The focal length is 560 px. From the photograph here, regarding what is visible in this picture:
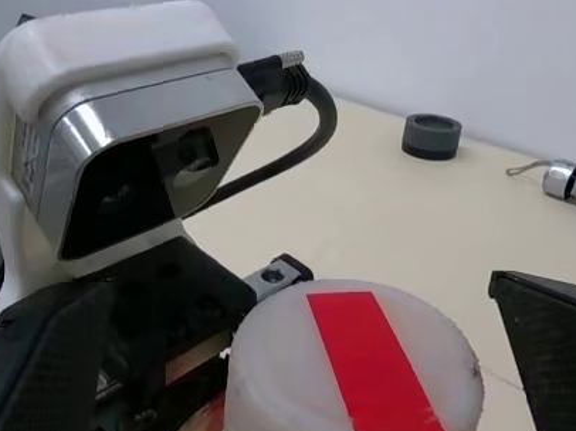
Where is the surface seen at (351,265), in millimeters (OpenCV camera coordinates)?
(47, 38, 424)

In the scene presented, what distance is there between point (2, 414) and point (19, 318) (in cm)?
1.8

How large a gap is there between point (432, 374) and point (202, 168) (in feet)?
0.212

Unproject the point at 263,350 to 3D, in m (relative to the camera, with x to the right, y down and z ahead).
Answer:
(-0.004, 0.021, 0.086)

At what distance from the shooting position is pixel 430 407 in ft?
0.276

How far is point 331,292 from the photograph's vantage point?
104 millimetres

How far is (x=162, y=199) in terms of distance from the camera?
0.125 metres

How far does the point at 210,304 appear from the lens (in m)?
0.137

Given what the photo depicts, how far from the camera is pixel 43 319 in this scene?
0.072 metres

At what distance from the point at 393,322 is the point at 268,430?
0.094 feet

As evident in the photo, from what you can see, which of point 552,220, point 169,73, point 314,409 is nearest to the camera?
point 314,409

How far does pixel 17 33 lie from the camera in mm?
93

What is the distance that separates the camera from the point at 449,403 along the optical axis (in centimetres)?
8.5

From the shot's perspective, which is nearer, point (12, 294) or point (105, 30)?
point (105, 30)

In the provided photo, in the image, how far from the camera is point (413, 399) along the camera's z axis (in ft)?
0.267

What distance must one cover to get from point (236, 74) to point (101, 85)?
0.028 meters

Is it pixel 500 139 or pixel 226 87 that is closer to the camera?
pixel 226 87

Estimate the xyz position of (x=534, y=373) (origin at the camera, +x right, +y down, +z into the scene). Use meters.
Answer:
(0.037, 0.024, 0.087)

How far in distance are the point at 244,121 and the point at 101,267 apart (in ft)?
0.176

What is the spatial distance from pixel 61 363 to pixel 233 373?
27 mm

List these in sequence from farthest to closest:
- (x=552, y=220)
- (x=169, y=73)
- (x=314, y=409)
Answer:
(x=552, y=220) → (x=169, y=73) → (x=314, y=409)

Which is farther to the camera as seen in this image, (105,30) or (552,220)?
(552,220)

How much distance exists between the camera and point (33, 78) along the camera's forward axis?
8.9 cm
